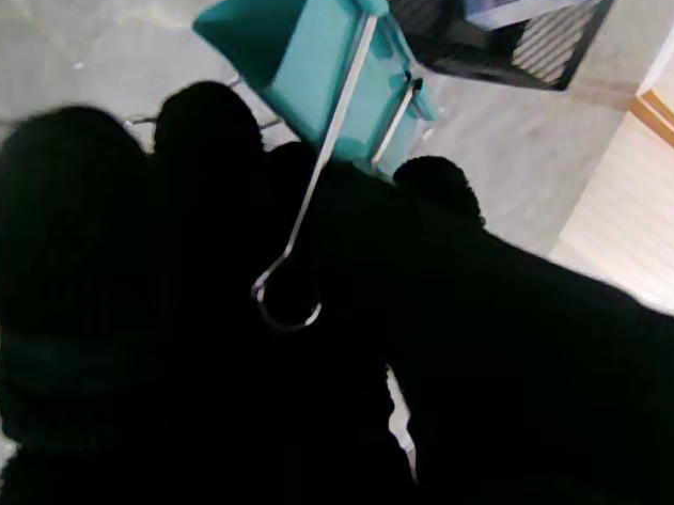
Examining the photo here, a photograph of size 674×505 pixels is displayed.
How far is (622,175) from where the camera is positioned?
48.1 cm

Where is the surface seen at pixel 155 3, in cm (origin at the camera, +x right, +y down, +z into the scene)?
(-4.6, -6.3, 14.7)

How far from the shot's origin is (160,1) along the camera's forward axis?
0.483ft

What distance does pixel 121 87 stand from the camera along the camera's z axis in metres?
0.155

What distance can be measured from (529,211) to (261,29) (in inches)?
15.04

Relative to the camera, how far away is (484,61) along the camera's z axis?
0.761 feet

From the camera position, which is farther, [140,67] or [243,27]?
[140,67]

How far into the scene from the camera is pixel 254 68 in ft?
0.297

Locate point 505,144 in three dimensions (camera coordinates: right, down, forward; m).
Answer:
(0.100, -0.064, 0.336)

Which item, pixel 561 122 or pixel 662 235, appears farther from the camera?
pixel 662 235

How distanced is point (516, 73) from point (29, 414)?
20.9 cm

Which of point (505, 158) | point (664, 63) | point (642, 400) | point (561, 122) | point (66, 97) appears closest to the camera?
point (642, 400)

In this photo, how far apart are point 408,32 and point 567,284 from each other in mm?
163

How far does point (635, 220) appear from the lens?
1.567 ft

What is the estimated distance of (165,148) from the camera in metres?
0.090

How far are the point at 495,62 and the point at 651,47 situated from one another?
24.4 centimetres

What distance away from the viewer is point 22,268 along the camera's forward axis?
2.33 inches

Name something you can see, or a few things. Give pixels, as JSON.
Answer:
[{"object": "teal binder clip", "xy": [317, 48]}]
